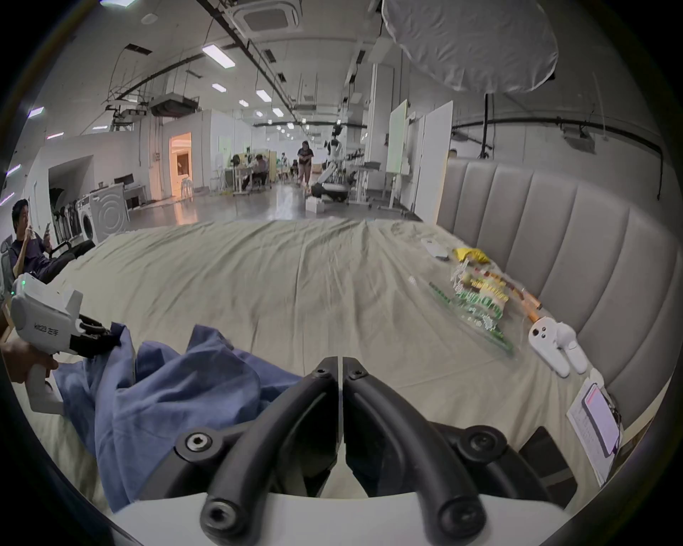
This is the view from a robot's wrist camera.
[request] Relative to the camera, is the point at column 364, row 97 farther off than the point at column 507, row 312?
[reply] Yep
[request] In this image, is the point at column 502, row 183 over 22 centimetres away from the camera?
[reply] Yep
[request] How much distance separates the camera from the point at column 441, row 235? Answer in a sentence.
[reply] The point at column 441, row 235 sits about 67 centimetres away.
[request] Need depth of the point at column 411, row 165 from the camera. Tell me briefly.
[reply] 311 centimetres from the camera.
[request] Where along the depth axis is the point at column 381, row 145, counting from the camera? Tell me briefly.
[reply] Roughly 440 centimetres.
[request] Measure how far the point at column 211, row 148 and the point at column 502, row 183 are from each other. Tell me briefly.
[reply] Around 709 centimetres, point to point.
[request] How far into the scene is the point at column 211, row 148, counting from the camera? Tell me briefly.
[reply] Looks like 460 centimetres.
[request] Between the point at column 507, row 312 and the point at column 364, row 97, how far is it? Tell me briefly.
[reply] Around 723 centimetres.
